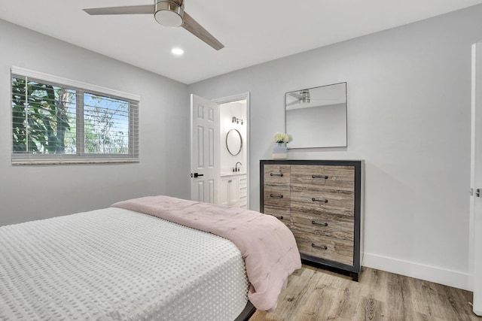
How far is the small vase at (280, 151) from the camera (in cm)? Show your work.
Opposite edges: (279, 142), (279, 159)
Real span: about 21.4 cm
Span in the image = 159 - 142 = 17 px
Focal length: about 220 px
Distance from the camera = focal length * real span / span in the image = 220 * 21.4 / 17 = 276.9 cm
